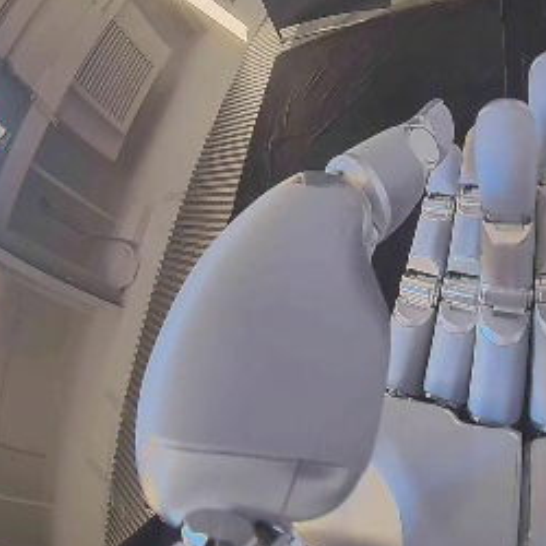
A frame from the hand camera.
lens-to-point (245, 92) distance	1.5 metres
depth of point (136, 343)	1.4 metres
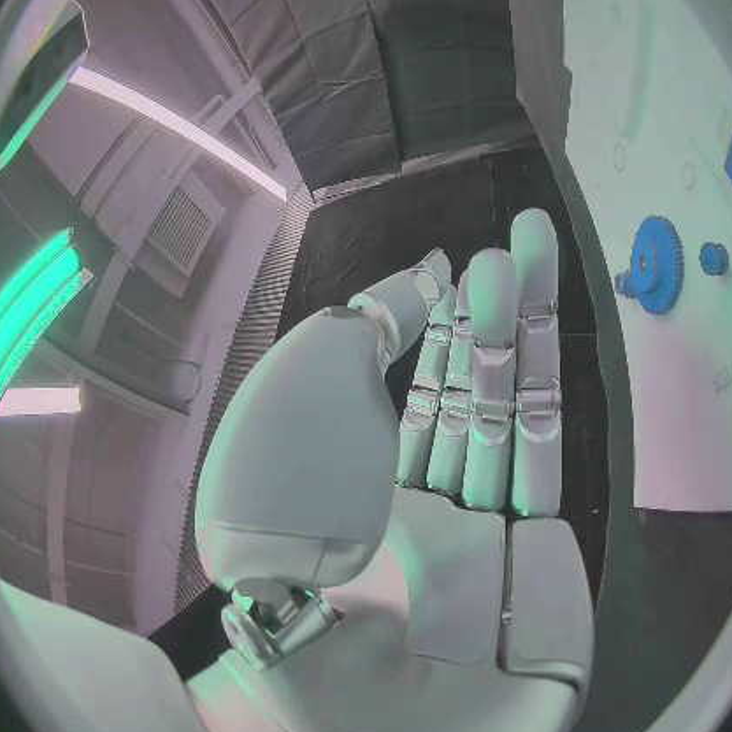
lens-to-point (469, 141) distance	0.9 metres
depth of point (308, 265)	1.2 metres
